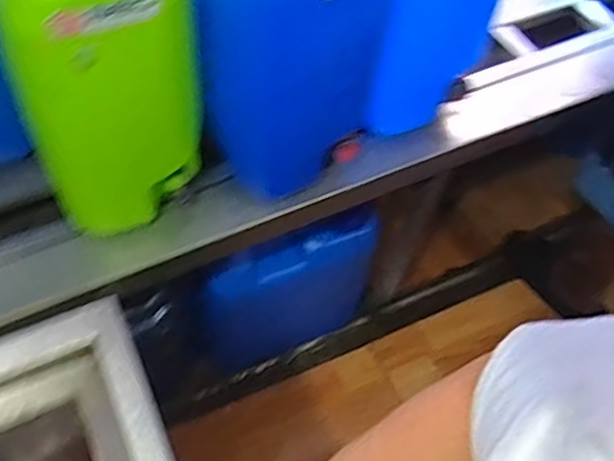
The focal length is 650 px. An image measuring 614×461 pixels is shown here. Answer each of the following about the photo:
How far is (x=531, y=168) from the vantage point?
188.0 centimetres

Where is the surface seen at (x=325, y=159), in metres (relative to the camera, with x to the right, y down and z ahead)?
(0.022, -0.096, 0.870)

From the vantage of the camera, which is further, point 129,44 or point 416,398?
point 129,44

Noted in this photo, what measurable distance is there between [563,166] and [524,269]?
1.329 feet

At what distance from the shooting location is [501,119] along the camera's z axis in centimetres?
103.2

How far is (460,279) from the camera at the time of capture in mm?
1707

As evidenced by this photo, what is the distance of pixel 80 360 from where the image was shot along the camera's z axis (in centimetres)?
49.0

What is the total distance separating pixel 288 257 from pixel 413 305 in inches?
23.50

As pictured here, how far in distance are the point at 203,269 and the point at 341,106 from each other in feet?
1.529

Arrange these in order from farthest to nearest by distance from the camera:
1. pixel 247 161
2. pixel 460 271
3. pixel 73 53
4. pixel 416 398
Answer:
pixel 460 271 > pixel 247 161 > pixel 73 53 > pixel 416 398

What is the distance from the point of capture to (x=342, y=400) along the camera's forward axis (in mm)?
1466

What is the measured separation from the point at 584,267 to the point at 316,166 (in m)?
1.024

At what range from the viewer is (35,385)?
488 millimetres

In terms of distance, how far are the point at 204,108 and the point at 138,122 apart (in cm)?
11.2

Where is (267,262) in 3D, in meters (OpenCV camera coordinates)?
(-0.075, 0.055, 1.177)

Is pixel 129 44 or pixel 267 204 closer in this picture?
pixel 129 44

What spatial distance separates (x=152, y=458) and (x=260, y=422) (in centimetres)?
100.8

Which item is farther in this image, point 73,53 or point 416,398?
point 73,53

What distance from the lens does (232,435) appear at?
4.590ft

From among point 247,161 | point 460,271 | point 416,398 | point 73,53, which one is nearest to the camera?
point 416,398

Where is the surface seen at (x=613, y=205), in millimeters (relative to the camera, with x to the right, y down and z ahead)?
(541, -50, 1237)

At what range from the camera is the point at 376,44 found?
2.423 ft

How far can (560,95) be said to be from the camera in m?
1.066
